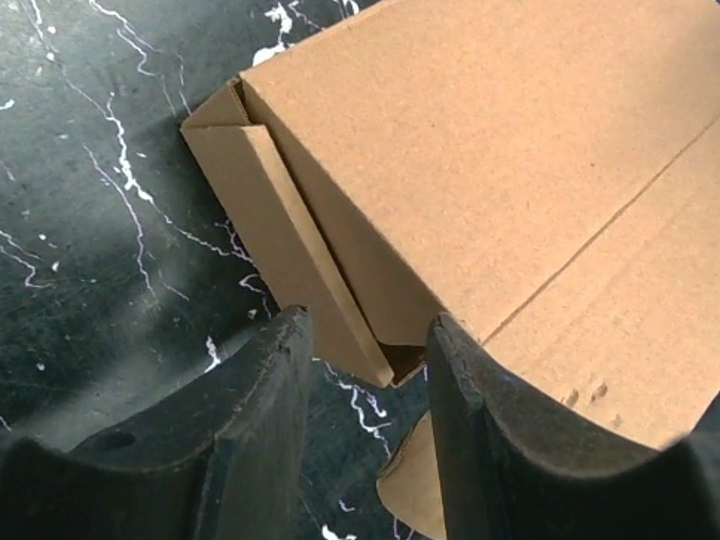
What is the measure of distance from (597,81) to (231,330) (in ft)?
0.477

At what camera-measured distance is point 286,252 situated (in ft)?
0.626

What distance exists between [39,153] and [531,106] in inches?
5.57

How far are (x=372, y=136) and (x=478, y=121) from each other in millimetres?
32

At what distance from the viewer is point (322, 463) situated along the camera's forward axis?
0.253 meters

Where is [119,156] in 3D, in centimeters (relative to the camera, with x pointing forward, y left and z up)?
(19.4, 7.2, 3.4)

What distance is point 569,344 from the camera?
0.161 metres

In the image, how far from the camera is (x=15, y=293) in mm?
183

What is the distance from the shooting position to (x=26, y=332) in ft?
0.609

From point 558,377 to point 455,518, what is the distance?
0.069m

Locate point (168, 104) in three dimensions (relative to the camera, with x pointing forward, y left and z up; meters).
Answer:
(0.201, 0.060, 0.052)

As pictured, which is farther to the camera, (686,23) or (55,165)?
(686,23)

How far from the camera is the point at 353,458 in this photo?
263 millimetres

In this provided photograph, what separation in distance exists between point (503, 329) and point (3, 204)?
13.9 cm

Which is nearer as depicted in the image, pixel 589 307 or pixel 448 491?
pixel 448 491

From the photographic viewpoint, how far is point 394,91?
17.3 centimetres

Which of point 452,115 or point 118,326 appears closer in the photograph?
point 452,115

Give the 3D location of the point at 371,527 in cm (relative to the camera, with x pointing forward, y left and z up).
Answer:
(27.2, -0.5, -10.7)

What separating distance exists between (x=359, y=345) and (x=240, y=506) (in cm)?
11.6

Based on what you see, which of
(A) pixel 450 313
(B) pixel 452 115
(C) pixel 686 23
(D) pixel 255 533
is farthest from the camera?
(C) pixel 686 23

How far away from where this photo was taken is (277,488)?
105mm

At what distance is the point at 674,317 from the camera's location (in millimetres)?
172

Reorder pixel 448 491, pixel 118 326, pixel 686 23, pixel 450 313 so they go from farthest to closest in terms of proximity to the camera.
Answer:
1. pixel 686 23
2. pixel 118 326
3. pixel 450 313
4. pixel 448 491
